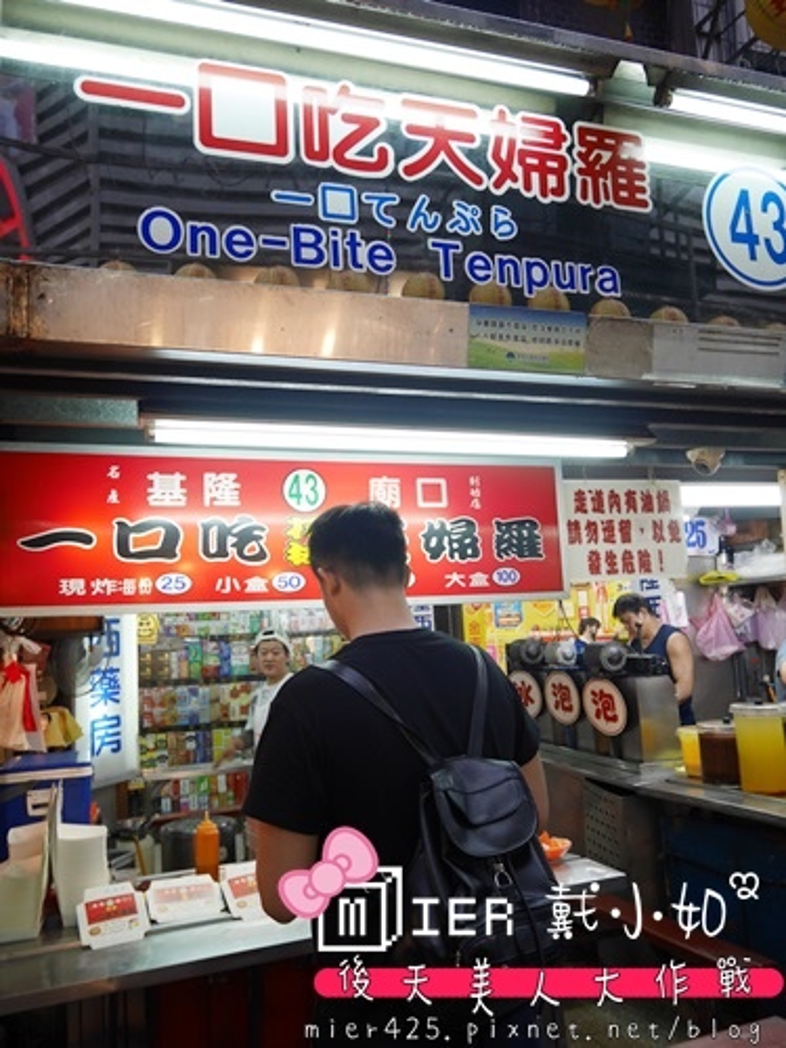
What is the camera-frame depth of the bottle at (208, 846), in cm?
211.0
